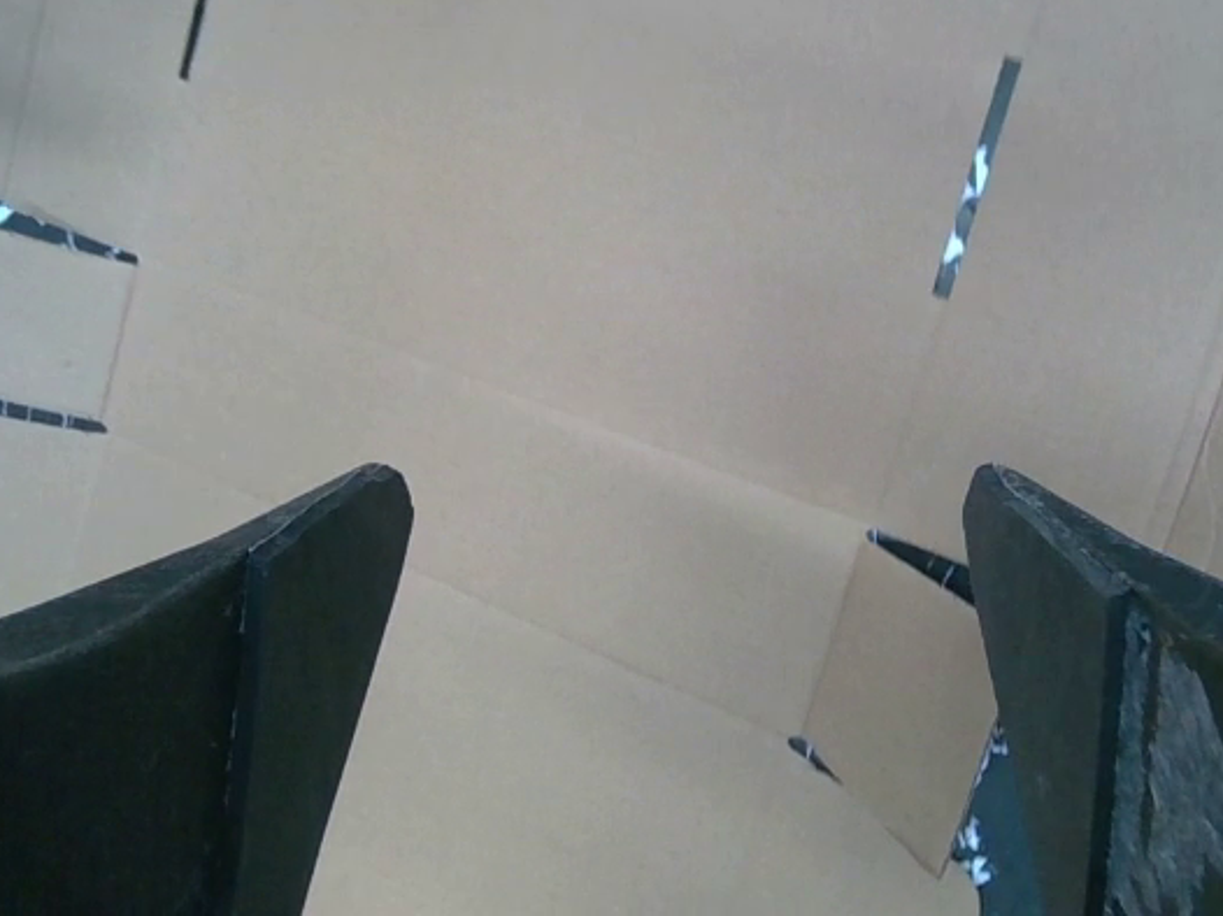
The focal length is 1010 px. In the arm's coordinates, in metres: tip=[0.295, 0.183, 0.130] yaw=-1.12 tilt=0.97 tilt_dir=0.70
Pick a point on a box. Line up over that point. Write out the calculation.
Box: pixel (542, 194)
Where the gripper would land: (850, 460)
Gap right in the picture ≈ -0.086 m
Gap up in the picture ≈ 0.074 m
Picture right, in the arm's axes = (cos(yaw), sin(yaw)) = (cos(-1.12), sin(-1.12)) = (0.436, -0.900)
Picture up, in the arm's axes = (-sin(yaw), cos(yaw)) = (0.900, 0.436)
Move = gap right × picture right + gap up × picture up = -0.086 × (0.436, -0.900) + 0.074 × (0.900, 0.436) = (0.029, 0.110) m
New position = tip + move = (0.295, 0.183) + (0.029, 0.110) = (0.324, 0.293) m
Length of the move = √(0.029² + 0.110²) = 0.114 m
Lined up before the move (within 0.02 m)? 0.114 ≥ 0.02, so no
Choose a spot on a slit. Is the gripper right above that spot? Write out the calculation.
Slit: pixel (1007, 73)
Where the gripper would land: (850, 460)
Gap right in the picture ≈ 0.041 m
Gap up in the picture ≈ 0.094 m
Picture right, in the arm's axes = (cos(yaw), sin(yaw)) = (cos(-1.12), sin(-1.12)) = (0.436, -0.900)
Picture up, in the arm's axes = (-sin(yaw), cos(yaw)) = (0.900, 0.436)
Move = gap right × picture right + gap up × picture up = 0.041 × (0.436, -0.900) + 0.094 × (0.900, 0.436) = (0.102, 0.004) m
New position = tip + move = (0.295, 0.183) + (0.102, 0.004) = (0.397, 0.187) m
Length of the move = √(0.102² + 0.004²) = 0.102 m
Lined up (within 0.02 m)? 0.102 ≥ 0.02, so no
